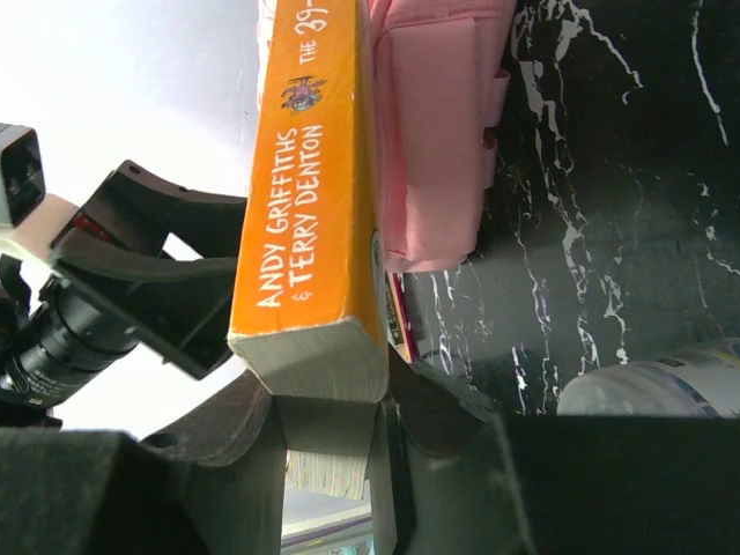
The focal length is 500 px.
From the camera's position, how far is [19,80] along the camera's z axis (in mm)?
735

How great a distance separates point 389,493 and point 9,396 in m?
0.312

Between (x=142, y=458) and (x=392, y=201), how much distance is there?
24.3cm

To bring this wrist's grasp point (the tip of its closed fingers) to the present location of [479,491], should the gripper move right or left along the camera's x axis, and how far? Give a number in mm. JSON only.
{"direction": "right", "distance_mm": 27}

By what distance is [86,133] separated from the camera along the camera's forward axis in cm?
75.7

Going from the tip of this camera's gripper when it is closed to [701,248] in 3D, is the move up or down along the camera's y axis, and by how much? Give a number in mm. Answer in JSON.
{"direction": "up", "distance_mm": 29}

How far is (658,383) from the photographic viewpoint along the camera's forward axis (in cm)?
13.3

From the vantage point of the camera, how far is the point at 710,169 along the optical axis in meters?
0.160

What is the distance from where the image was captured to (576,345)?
0.247m

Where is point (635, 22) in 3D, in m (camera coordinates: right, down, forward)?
(0.090, -0.087, 0.177)

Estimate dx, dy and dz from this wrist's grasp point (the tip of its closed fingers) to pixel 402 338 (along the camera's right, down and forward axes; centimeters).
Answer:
(5.3, 4.7, 39.9)

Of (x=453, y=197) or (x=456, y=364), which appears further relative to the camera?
(x=456, y=364)

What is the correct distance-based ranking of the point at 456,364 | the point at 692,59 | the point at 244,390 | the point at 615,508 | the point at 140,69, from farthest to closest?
the point at 140,69
the point at 456,364
the point at 692,59
the point at 244,390
the point at 615,508

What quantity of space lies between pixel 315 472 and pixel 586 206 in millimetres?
165

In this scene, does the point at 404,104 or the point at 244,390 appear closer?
the point at 244,390

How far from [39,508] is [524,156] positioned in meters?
0.261

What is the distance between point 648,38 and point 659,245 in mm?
70

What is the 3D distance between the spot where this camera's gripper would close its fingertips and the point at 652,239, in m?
0.131

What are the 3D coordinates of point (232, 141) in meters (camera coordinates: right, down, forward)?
(-0.223, -0.221, 0.803)

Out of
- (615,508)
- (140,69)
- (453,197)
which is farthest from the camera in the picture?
(140,69)

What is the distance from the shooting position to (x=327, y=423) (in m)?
0.102

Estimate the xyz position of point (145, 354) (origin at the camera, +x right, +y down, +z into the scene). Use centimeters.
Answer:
(-35.8, 12.2, 77.2)

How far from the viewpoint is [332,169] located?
89mm

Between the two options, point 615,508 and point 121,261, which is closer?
point 615,508

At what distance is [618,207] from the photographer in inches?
7.96

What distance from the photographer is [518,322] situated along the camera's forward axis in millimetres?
300

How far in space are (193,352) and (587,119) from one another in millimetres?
215
